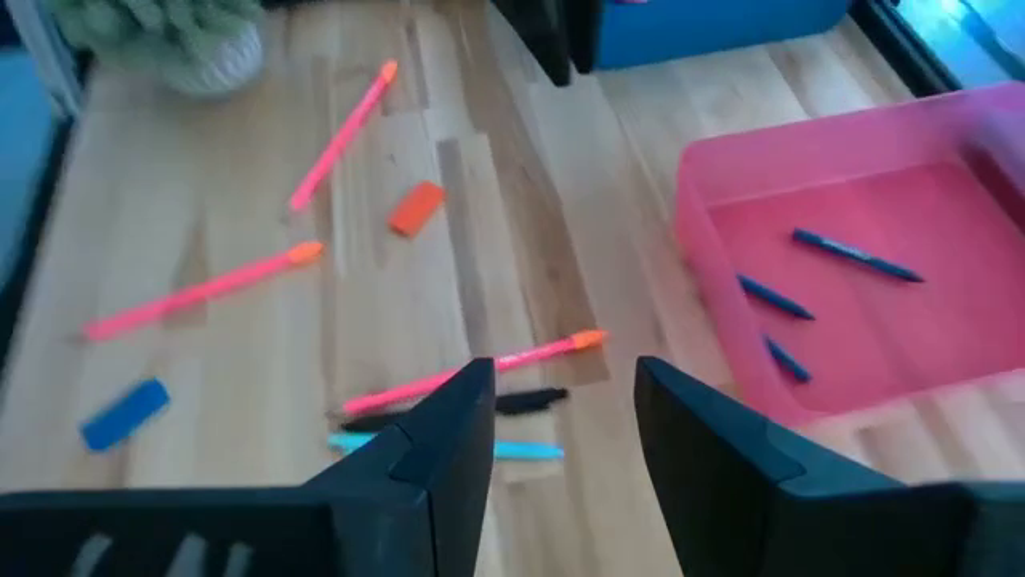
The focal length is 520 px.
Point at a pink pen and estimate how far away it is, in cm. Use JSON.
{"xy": [108, 327], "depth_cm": 36.6}
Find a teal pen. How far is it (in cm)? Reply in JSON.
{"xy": [510, 449], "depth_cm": 31.8}
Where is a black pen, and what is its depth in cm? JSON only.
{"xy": [806, 238], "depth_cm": 37.7}
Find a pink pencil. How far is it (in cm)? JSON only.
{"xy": [317, 173], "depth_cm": 42.3}
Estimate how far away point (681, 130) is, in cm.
43.5
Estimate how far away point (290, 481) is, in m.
0.32
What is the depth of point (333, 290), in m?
0.38
